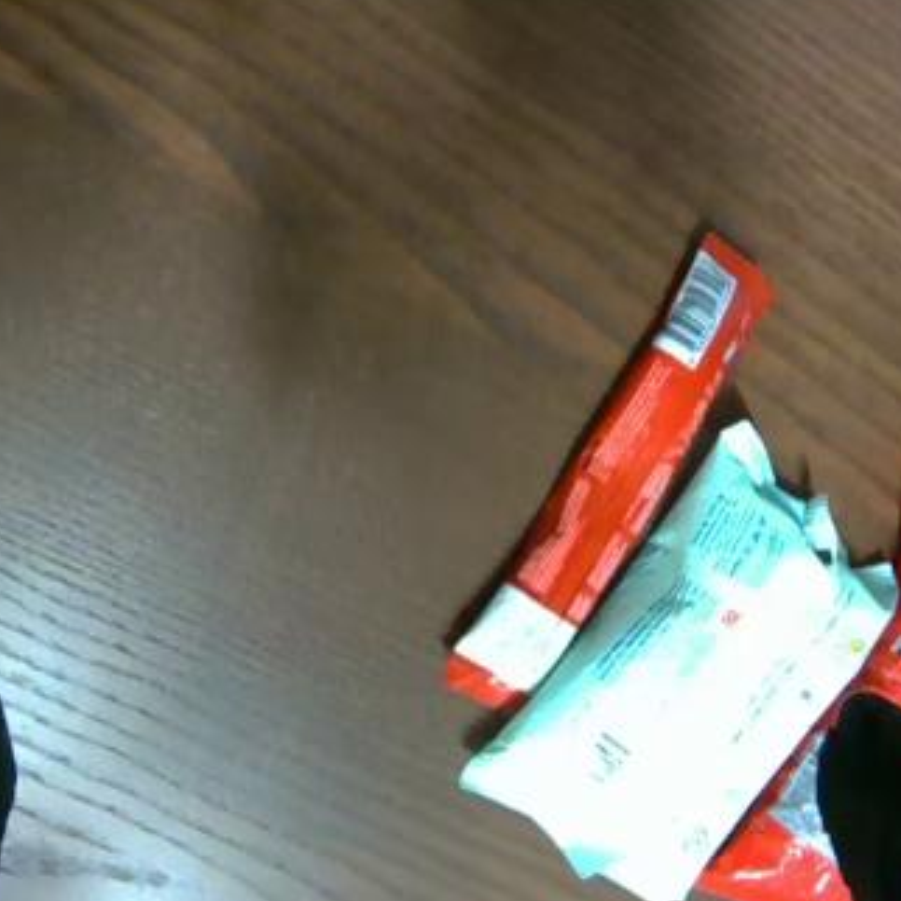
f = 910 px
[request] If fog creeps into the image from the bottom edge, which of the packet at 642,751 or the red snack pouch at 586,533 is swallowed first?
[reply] the packet
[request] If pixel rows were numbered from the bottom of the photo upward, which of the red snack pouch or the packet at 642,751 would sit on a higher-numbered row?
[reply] the red snack pouch
